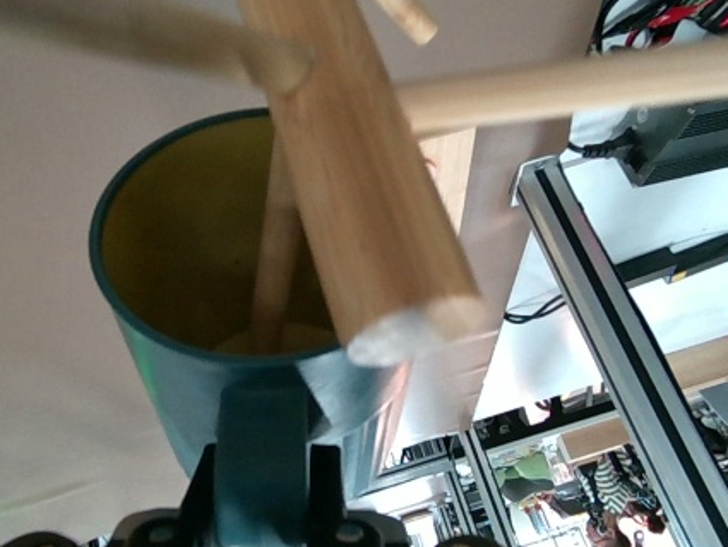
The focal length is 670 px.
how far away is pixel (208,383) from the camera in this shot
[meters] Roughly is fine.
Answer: It's roughly 0.14 m from the lens.
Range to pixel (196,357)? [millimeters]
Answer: I'd say 132 mm.
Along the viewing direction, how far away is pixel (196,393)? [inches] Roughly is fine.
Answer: About 6 in.
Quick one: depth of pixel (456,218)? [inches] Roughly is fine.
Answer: I'd estimate 27 in.
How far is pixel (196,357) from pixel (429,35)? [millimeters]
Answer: roughly 147 mm
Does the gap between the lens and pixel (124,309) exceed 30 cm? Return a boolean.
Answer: False
